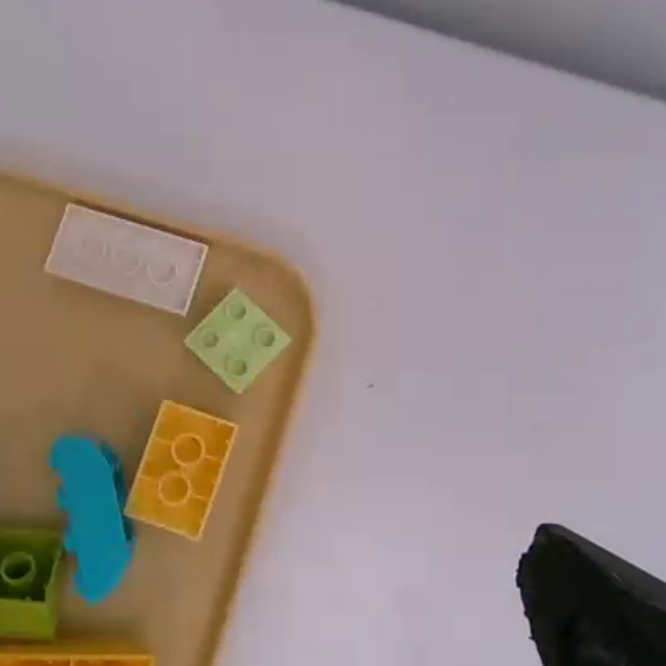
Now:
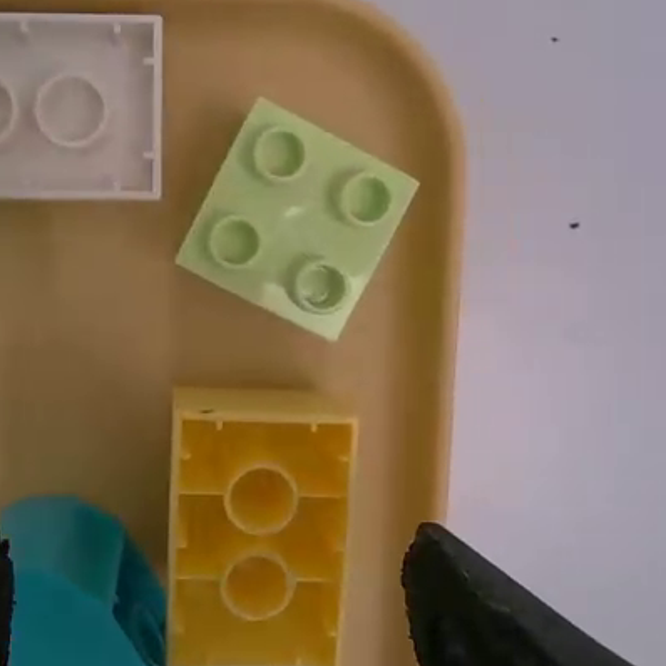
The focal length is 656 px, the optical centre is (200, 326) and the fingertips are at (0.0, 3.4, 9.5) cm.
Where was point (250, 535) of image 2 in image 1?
[178, 464]
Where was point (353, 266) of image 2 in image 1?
[254, 363]
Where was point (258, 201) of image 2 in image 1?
[223, 326]
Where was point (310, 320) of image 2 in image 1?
[230, 381]
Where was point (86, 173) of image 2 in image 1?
[159, 296]
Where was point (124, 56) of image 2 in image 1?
[190, 257]
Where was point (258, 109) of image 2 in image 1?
[234, 291]
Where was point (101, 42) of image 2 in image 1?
[182, 249]
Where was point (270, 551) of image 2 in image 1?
[184, 476]
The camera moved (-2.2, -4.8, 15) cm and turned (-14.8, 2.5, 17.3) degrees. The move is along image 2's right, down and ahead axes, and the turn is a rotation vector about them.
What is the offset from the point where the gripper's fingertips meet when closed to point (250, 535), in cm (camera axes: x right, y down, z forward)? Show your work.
Same point in image 1: (178, 464)
Lens distortion: small
With the camera's turn undone = (178, 464) rotated by (14.8, -2.5, -17.3) degrees = (166, 300)
Shift in y = 300 - 535 = -235 px
Pixels from centre = 300 - 326 = -26 px
Depth = (focal length · move down - pixels from centre · move ahead) / shift = (656 · (-4.8) - (-26) · 15) / (-235) = (-3148.8 - (-390)) / (-235) = -2758.8 / (-235) = 11.7 cm
Right of the camera = (x - centre x) · depth / focal length = (250 - 200) · 11.7 / 656 = 0.9 cm
Down from the camera = (y - centre y) · depth / focal length = (535 - 326) · 11.7 / 656 = 3.7 cm
Offset = (right, down, depth) - fingertips = (0.9, 3.7, 11.7) - (0.0, 3.4, 9.5) = (0.9, 0.3, 2.2) cm
Is that point where the fingertips would close? no
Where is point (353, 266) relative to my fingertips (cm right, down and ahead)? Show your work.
Same point in image 1: (254, 363)
Lens distortion: small
With the camera's turn undone = (254, 363) rotated by (14.8, -2.5, -17.3) degrees = (209, 180)
Shift in x = 209 - 353 = -144 px
Pixels from centre = 209 - 200 = 9 px
Depth = (focal length · move right - pixels from centre · move ahead) / shift = (656 · (-2.2) - 9 · 15) / (-144) = (-1443.2 - 135) / (-144) = -1578.2 / (-144) = 11.0 cm
Right of the camera = (x - centre x) · depth / focal length = (353 - 200) · 11.0 / 656 = 2.6 cm
Down from the camera = (y - centre y) · depth / focal length = (266 - 326) · 11.0 / 656 = -1.0 cm
Offset = (right, down, depth) - fingertips = (2.6, -1.0, 11.0) - (0.0, 3.4, 9.5) = (2.6, -4.4, 1.5) cm
Is that point where the fingertips would close? no
